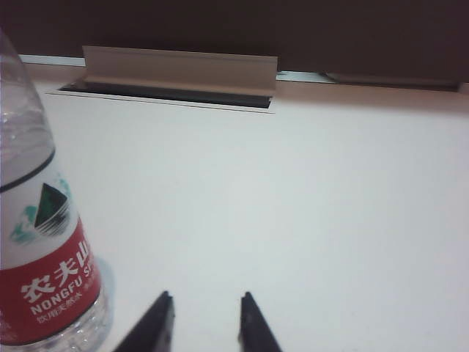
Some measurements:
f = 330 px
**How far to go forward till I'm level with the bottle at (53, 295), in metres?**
0.047 metres

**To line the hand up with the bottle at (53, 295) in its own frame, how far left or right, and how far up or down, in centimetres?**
8.5 centimetres to the left, 5.6 centimetres down

